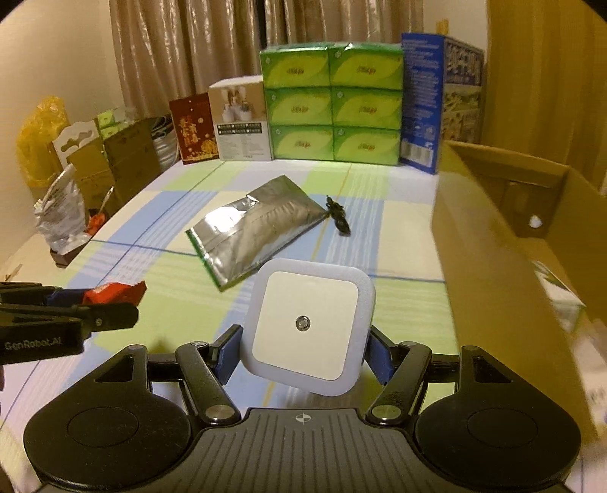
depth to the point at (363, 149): 52.6 centimetres
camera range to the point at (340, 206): 40.3 centimetres
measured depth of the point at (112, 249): 39.3 centimetres
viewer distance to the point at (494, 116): 50.2 centimetres
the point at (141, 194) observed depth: 53.2 centimetres
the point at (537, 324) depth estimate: 10.5 centimetres
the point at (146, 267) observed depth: 35.2 centimetres
